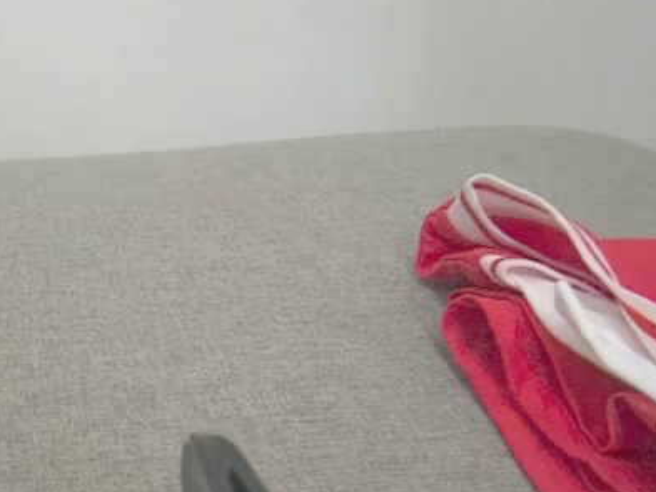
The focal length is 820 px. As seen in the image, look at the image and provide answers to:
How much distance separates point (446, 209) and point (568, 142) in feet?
0.710

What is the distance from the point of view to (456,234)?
0.292 metres

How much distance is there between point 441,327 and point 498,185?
44 mm

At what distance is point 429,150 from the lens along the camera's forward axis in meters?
0.447

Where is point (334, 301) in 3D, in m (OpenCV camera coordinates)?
(0.002, 0.018, 0.285)

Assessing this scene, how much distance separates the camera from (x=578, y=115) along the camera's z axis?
2.185 feet

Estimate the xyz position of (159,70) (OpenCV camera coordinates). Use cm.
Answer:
(-10.7, -11.3, 55.6)

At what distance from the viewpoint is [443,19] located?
1.993 feet

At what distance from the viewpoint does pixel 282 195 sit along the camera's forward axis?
36.6cm

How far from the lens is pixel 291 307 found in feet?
0.910

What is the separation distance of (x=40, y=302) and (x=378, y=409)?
11.1 centimetres

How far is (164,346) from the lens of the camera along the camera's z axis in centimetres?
24.7

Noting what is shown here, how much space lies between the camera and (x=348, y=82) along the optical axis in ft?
1.977

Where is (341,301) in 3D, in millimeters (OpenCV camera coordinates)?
(4, 18, 286)

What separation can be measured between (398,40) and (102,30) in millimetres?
189

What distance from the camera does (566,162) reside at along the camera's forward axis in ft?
1.497
